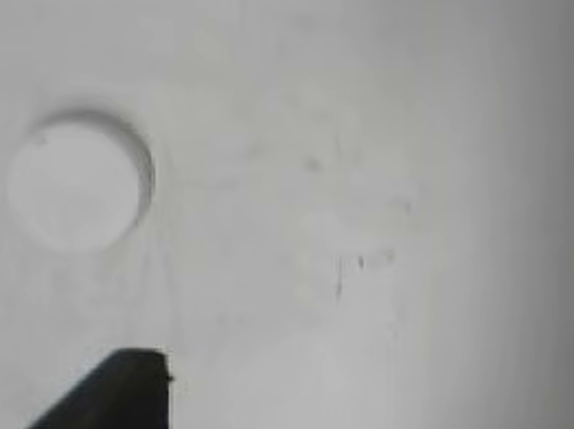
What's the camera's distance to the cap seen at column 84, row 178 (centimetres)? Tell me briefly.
Approximately 32.6 centimetres.
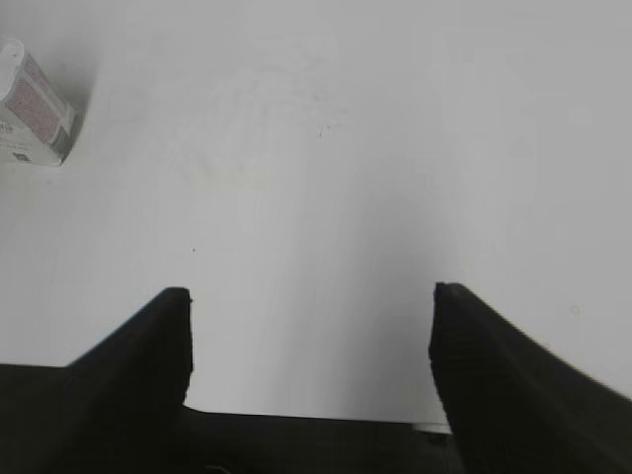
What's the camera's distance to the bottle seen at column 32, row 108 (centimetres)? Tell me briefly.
Approximately 35.4 centimetres.
